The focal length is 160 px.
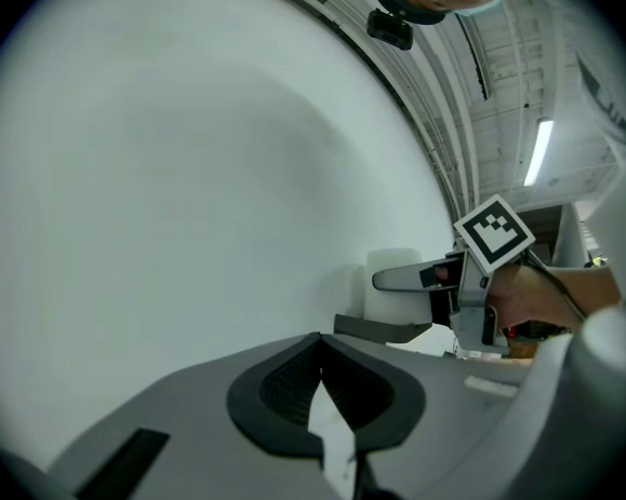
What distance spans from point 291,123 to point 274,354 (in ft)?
0.955

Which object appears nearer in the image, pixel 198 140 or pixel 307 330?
pixel 198 140

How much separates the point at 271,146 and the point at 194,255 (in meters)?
0.163

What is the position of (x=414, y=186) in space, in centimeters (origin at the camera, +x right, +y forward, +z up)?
(47.4, 66.6, 30.1)

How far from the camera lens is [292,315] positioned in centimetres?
18.0

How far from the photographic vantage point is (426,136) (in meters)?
1.080

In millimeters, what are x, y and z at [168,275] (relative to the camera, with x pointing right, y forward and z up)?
(-119, 107, -21)

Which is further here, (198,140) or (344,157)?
(344,157)

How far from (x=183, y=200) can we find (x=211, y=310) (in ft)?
0.336

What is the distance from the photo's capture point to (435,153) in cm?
122.6

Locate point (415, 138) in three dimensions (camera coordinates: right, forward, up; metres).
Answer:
(0.887, 1.123, 0.974)

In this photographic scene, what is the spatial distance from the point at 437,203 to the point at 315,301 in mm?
1505

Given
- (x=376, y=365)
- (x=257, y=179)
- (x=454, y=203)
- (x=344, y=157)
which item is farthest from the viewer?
(x=454, y=203)

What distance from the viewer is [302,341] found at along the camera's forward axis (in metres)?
0.093

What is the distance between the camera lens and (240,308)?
144 millimetres

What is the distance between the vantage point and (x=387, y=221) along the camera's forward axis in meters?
0.381

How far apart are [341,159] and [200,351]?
352mm

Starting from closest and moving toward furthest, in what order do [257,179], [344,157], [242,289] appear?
[242,289], [257,179], [344,157]

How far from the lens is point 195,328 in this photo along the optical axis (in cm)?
11.5

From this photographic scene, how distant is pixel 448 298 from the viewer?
0.188 meters

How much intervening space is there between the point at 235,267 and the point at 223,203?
0.064m

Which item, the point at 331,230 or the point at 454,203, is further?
the point at 454,203

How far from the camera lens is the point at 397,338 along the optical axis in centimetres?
16.0
